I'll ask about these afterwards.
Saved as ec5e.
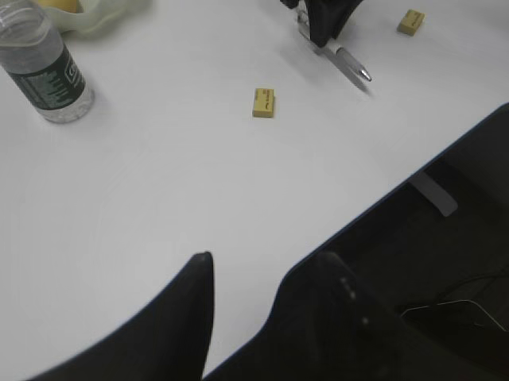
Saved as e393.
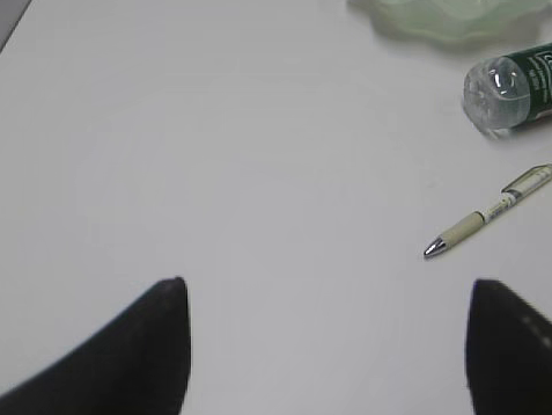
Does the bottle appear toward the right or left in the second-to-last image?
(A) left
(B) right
(A) left
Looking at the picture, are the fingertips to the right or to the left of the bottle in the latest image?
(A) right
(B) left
(B) left
